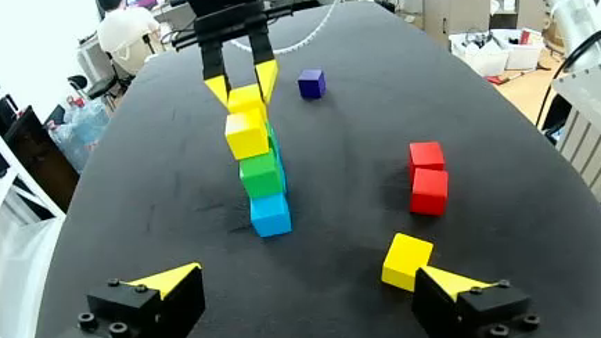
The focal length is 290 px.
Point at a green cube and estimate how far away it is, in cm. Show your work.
Pixel: (258, 171)
Opposite edges: (254, 157), (267, 196)
Span in pixels = √((267 − 254)² + (196 − 157)²) = 41 px
Physical span ≈ 3.6 cm
Depth = focal length × physical span ÷ span in pixels = 290 × 3.6 ÷ 41 = 25.5 cm
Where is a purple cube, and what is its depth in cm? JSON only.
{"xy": [313, 86], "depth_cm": 40.2}
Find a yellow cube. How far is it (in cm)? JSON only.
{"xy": [409, 254], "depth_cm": 19.7}
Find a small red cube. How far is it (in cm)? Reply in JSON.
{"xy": [429, 183], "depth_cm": 23.9}
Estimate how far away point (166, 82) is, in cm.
57.3
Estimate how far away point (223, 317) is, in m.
0.211
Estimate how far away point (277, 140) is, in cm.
36.2
